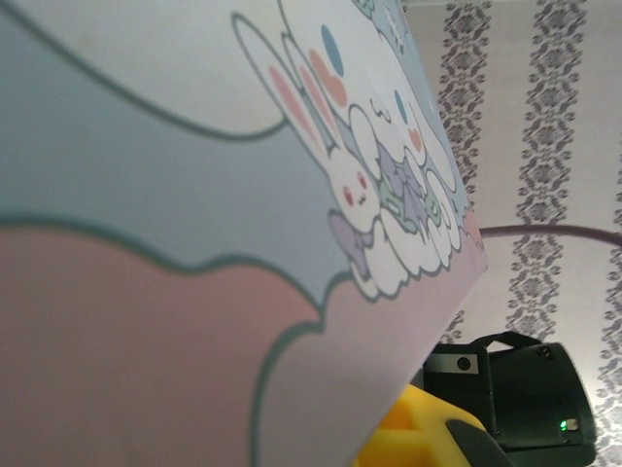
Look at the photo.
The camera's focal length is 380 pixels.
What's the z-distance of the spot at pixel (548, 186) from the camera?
23.3 inches

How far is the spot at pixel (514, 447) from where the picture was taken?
8.5 inches

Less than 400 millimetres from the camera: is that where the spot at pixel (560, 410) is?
yes

